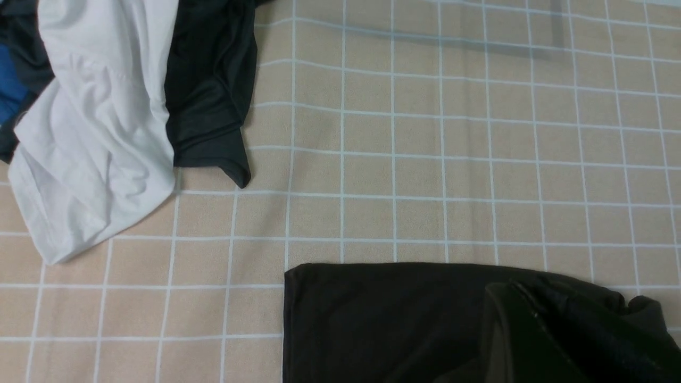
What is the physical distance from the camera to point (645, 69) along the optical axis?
50.9cm

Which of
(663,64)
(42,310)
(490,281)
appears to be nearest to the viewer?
(42,310)

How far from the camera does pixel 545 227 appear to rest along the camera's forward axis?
1.494 ft

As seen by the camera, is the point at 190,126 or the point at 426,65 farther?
the point at 426,65

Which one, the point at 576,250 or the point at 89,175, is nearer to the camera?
the point at 89,175

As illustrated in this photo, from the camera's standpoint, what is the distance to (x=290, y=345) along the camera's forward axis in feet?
1.276

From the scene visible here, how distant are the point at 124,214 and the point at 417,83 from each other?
285 mm

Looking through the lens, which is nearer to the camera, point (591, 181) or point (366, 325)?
point (366, 325)

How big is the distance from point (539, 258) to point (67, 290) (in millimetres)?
403

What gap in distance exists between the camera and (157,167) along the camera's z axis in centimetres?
38.8

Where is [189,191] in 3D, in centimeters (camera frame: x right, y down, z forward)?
(-12.8, -0.5, 40.3)

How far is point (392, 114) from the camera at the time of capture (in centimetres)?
44.9

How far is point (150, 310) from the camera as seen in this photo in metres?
0.381

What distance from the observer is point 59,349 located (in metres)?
0.365

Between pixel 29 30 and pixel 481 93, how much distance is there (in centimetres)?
38.7

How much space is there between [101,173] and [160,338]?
0.138 m

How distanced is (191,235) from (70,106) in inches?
5.21

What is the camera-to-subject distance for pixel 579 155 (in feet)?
1.562

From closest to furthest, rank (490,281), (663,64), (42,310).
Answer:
(42,310), (490,281), (663,64)

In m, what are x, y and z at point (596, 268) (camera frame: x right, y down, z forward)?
(0.241, 0.068, 0.457)

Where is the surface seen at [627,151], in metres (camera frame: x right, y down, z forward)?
(0.288, -0.047, 0.487)

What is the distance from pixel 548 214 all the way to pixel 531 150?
0.064 meters

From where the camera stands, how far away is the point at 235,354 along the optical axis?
1.267 feet
